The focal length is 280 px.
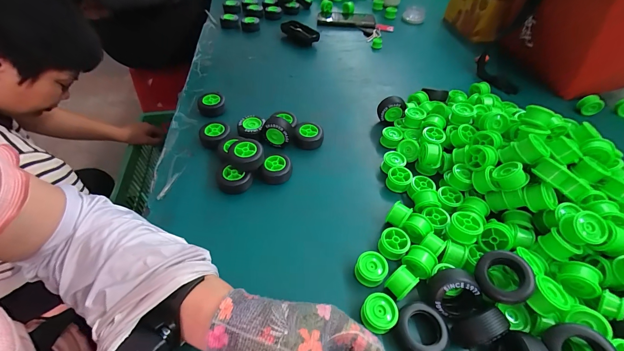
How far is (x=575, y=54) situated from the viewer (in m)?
0.558

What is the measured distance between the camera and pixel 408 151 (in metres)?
0.434

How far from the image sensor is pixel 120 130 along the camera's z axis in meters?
0.840

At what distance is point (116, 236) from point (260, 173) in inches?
7.21

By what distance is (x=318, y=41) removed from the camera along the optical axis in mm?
717

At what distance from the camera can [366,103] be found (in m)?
0.557

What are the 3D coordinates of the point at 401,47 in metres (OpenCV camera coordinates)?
(0.244, -0.349, 0.762)

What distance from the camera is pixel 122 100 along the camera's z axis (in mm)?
1615

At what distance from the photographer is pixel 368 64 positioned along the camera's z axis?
663 mm

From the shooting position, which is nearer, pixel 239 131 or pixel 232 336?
pixel 232 336

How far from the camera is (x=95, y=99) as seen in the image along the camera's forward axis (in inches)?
60.41

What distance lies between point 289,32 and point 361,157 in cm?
46.9

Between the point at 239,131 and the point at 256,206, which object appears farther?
the point at 239,131

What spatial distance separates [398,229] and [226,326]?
0.722 ft

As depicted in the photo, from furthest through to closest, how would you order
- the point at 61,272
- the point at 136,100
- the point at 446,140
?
the point at 136,100 > the point at 446,140 > the point at 61,272

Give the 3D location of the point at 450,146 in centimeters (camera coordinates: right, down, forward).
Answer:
(21.6, -4.5, 43.3)

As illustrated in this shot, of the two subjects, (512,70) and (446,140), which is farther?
(512,70)

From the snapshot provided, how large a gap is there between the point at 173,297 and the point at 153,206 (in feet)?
0.615

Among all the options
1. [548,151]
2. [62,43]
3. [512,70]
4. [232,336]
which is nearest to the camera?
[232,336]

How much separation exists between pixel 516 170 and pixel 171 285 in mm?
387

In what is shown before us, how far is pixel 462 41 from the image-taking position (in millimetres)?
808

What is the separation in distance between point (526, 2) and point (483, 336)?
2.153 feet

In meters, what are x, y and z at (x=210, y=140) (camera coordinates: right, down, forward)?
(-0.161, -0.056, 0.439)
